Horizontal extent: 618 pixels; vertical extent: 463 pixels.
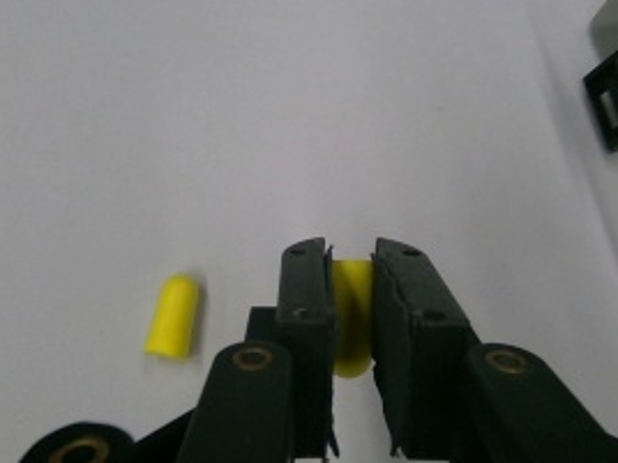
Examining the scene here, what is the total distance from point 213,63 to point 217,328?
93 millimetres

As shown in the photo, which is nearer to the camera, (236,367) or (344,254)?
(236,367)

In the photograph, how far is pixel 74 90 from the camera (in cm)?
17.5

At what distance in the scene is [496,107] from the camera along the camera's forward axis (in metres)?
0.17

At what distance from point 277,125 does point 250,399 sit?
0.408ft

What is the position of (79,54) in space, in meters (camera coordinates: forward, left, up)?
(0.180, 0.083, 0.064)

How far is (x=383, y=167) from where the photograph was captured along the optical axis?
166 millimetres

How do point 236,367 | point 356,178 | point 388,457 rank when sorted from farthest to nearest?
point 356,178, point 388,457, point 236,367

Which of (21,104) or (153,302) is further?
(21,104)

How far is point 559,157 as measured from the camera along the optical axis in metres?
0.17

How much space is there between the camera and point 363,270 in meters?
0.09

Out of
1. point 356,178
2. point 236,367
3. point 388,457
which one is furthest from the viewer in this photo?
point 356,178

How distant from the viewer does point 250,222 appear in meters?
0.16

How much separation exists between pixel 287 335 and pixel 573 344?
114 mm

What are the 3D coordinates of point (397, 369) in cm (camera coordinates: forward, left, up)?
(7.7, -1.4, -2.1)

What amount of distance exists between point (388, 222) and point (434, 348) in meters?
0.09

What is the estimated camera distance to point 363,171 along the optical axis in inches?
6.53

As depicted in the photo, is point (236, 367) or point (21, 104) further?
point (21, 104)

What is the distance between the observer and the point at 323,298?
78 millimetres

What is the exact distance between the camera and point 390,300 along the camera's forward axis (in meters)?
0.08

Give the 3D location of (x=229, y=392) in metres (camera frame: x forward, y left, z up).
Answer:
(0.061, 0.010, -0.020)

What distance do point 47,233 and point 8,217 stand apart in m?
0.01
